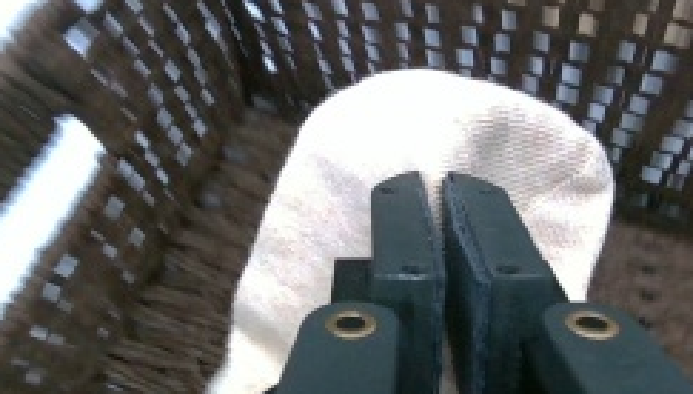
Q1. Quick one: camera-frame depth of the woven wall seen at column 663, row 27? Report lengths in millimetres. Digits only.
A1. 183

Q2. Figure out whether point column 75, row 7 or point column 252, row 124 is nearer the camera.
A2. point column 75, row 7

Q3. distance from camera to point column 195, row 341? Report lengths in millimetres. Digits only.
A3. 233

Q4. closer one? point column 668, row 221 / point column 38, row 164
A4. point column 38, row 164

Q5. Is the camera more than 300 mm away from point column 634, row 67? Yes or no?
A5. no

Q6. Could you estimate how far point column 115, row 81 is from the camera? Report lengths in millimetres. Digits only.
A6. 190

